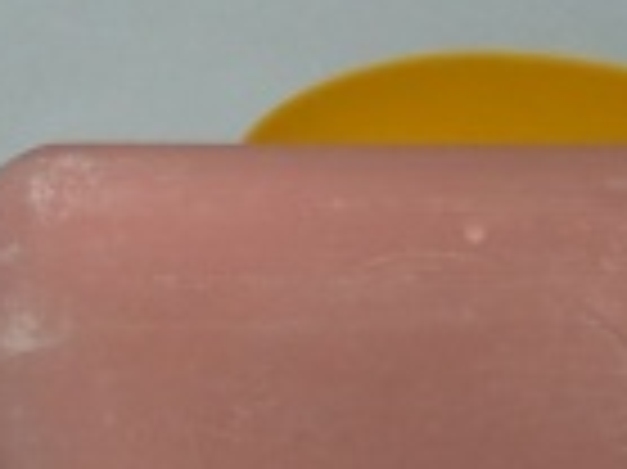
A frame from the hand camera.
> In the actual world, point (214, 403) is how far from point (358, 205) (centimeters)?
Approximately 2.0 cm.
> In the actual world, point (263, 182) is how far from point (313, 209) (centimeters)?
Approximately 0.5 cm.
> In the actual world, point (74, 223) is how far from point (543, 209) (centimeters)?
Approximately 3.8 cm.
> Estimate how far from the lens point (493, 124) is. Give it in centimeters.
Approximately 19.5 cm.
> Find the distance between point (74, 223) and the camera. Give it in centimeters.
Approximately 8.1 cm.
> What distance separates point (358, 205) from the camera (centimeters)?
Approximately 8.1 cm.
> Point (543, 209) — depth (centimeters)?
Approximately 8.0 cm.
